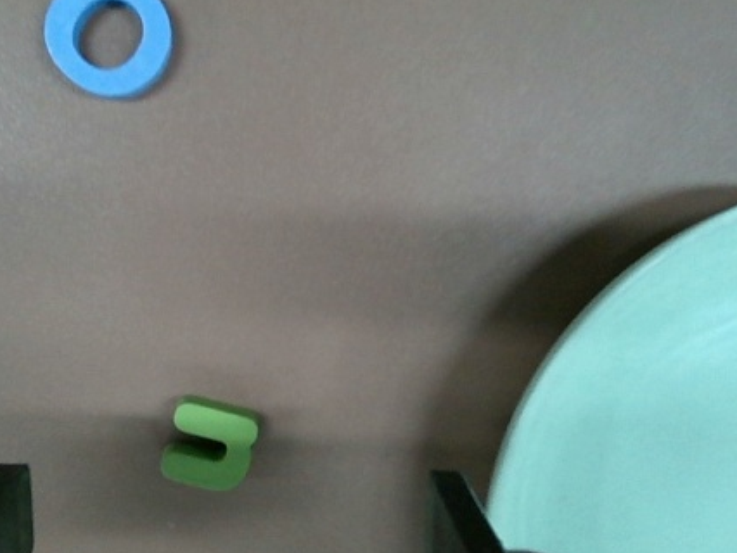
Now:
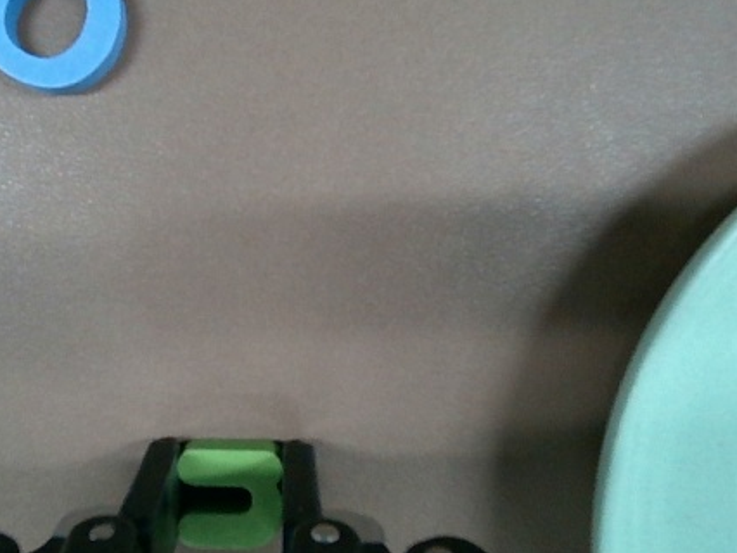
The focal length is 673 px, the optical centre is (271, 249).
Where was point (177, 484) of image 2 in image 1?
[172, 429]
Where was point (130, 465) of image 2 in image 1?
[128, 414]
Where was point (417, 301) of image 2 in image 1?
[379, 304]
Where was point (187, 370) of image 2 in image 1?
[186, 338]
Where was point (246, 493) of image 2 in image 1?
[223, 446]
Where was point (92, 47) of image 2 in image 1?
[143, 65]
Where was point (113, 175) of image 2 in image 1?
[144, 171]
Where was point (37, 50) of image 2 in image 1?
[95, 61]
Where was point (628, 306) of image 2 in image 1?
[544, 328]
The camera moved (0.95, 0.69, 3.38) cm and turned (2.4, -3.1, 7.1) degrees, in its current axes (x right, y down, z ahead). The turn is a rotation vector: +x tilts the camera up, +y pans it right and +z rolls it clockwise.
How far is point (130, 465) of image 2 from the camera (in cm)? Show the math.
Match in image 1: (128, 414)
Lens distortion: small
With the camera's turn undone = (128, 414) rotated by (-2.4, 3.1, -7.1) degrees = (187, 457)
Parallax in x = 187 - 130 = 57 px
Pixels from centre = 187 - 271 = -84 px
Depth = (focal length * move right - pixels from centre * move ahead) / parallax = (673 * 0.95 - (-84) * 3.38) / 57 = (639.35 - (-283.92)) / 57 = 923.27 / 57 = 16.2 cm
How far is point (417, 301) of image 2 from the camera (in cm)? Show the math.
Match in image 1: (379, 304)
Lens distortion: small
With the camera's turn undone = (379, 304) rotated by (-2.4, 3.1, -7.1) degrees = (425, 317)
Parallax in y = 317 - 301 = 16 px
Pixels from centre = 317 - 249 = 68 px
Depth = (focal length * move down - pixels from centre * move ahead) / parallax = (673 * 0.69 - 68 * 3.38) / 16 = (464.37 - 229.84) / 16 = 234.53 / 16 = 14.7 cm
